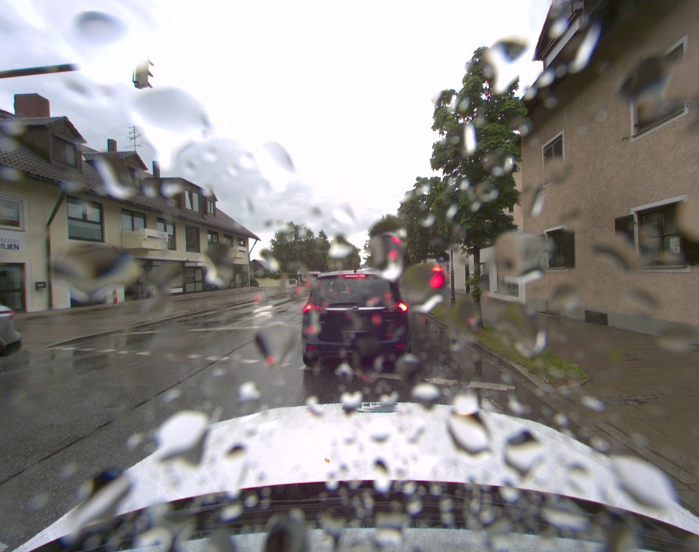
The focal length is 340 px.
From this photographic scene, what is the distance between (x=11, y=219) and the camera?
1500 centimetres

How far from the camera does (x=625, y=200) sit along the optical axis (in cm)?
755

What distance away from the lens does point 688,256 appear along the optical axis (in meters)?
5.93

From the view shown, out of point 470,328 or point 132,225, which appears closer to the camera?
point 470,328

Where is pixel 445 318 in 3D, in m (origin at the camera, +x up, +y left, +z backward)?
(-1.32, -3.07, -10.58)

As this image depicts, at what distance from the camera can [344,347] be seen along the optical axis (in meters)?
5.09

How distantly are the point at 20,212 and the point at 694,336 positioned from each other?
22791 mm

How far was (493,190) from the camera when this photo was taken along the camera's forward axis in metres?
7.07

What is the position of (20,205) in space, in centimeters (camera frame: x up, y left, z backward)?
(301, 1408, -1528)

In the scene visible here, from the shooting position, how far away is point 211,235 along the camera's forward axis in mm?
32140

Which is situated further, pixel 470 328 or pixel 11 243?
pixel 11 243

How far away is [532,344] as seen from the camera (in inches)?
250

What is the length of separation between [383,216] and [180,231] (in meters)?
37.1

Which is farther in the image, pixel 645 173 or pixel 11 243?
pixel 11 243

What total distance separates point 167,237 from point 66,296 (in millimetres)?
7004

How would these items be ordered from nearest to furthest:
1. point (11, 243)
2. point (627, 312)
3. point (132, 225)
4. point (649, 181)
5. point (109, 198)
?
point (649, 181) → point (627, 312) → point (11, 243) → point (109, 198) → point (132, 225)

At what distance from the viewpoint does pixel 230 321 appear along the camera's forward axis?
506 inches

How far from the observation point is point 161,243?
74.1 feet

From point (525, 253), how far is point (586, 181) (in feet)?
14.5

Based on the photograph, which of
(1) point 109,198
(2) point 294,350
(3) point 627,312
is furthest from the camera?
(1) point 109,198

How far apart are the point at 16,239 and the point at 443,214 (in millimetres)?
17568

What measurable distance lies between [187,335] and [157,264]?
55.4 ft

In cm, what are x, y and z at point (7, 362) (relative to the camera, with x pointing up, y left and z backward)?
(-154, 611, -640)
